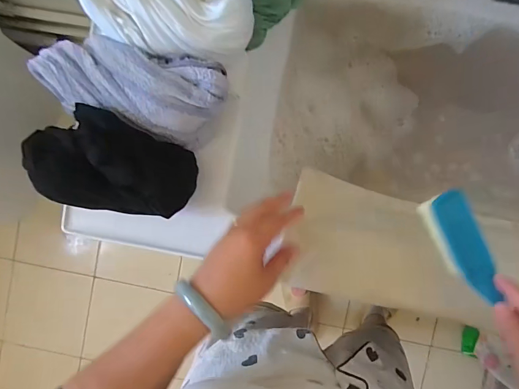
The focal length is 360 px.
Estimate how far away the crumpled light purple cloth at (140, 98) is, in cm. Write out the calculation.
Endpoints: (29, 59), (219, 116)
Real span ≈ 20.3 cm
Span in pixels = sqrt((219 - 29)^2 + (116 - 59)^2) = 198 px
Distance from the camera = focal length * real span / span in pixels = 360 * 20.3 / 198 = 36.9 cm
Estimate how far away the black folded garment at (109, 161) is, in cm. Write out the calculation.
Endpoints: (21, 144), (199, 173)
Real span ≈ 18.5 cm
Span in pixels = sqrt((199 - 21)^2 + (173 - 144)^2) = 180 px
Distance from the camera = focal length * real span / span in pixels = 360 * 18.5 / 180 = 37.0 cm
